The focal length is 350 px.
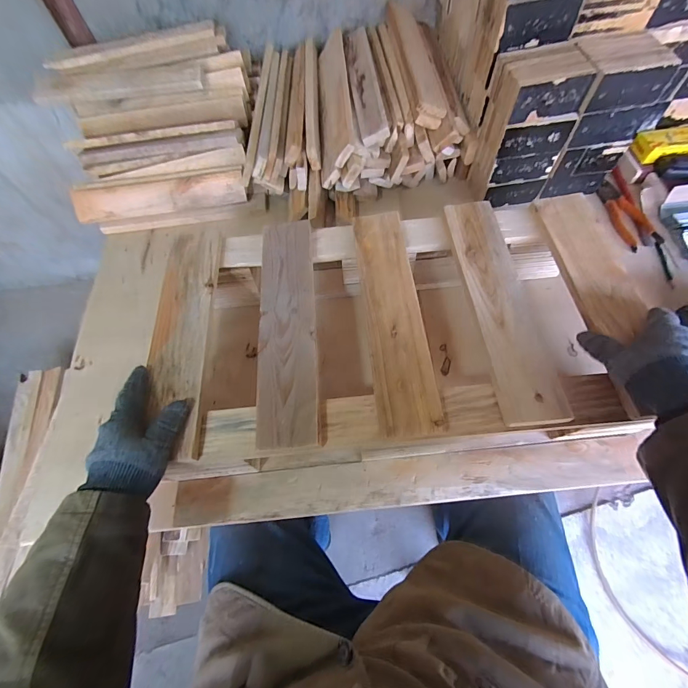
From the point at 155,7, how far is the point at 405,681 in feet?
4.085

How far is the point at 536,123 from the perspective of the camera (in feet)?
1.866

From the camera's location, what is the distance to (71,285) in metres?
1.512

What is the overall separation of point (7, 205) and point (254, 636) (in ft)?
5.544

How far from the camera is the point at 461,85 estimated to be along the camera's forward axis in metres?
0.715

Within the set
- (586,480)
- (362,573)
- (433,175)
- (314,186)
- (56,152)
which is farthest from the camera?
(56,152)

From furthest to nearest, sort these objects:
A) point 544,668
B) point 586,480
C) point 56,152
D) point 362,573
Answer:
point 56,152 → point 362,573 → point 586,480 → point 544,668

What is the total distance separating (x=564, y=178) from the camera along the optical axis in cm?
68.0

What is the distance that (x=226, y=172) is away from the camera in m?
0.751

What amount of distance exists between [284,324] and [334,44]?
0.668 metres

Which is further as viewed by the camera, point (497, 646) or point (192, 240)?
point (192, 240)

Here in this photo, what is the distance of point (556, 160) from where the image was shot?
64.0cm

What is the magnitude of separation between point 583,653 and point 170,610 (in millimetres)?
896

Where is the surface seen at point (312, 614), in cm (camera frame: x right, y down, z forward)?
(-4.4, 37.9, 49.4)

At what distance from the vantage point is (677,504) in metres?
0.329

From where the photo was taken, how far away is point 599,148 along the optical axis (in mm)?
623

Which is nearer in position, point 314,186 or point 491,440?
point 491,440

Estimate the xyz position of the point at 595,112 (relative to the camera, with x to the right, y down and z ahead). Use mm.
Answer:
(403, -370, 565)

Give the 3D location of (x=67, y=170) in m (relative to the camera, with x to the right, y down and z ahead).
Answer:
(-0.876, -0.549, 1.116)

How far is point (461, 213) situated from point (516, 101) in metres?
0.182

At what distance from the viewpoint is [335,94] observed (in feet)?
2.243

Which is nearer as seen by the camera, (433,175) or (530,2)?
(530,2)

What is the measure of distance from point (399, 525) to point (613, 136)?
3.327ft
